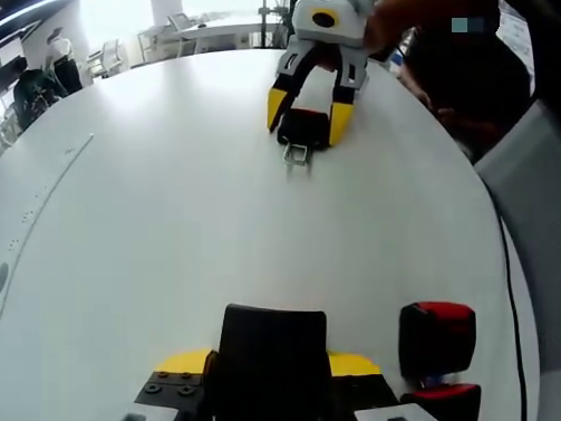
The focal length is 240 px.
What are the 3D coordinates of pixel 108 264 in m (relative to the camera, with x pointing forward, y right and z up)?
(0.148, -0.136, -0.038)

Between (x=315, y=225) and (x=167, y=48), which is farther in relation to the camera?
(x=167, y=48)

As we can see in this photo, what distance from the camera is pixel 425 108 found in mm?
360

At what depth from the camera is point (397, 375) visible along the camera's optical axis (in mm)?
108

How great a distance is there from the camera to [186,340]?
120 mm

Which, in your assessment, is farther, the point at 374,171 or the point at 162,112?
the point at 162,112

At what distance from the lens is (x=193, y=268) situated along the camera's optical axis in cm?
15.1

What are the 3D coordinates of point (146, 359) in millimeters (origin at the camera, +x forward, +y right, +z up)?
(108, -83, -90)

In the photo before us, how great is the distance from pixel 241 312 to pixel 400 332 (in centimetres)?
10.1

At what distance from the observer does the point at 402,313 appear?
12.7 cm

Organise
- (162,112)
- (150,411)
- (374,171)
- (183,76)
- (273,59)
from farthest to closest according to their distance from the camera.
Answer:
1. (273,59)
2. (183,76)
3. (162,112)
4. (374,171)
5. (150,411)

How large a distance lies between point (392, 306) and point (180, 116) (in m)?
0.323

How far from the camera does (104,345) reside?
0.354ft

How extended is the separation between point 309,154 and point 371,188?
6.9 centimetres

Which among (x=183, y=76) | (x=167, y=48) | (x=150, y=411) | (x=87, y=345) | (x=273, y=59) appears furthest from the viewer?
(x=167, y=48)

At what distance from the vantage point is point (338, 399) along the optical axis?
60 mm

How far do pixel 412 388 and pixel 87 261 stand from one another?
264 mm

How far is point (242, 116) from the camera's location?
279mm

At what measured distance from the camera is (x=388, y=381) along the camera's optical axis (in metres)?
0.106

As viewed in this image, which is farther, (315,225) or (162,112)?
(162,112)

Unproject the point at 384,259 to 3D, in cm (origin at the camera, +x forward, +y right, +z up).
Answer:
(16.1, 7.7, -3.4)

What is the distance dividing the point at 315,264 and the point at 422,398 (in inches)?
4.47

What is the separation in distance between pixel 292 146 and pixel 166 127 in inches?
6.59
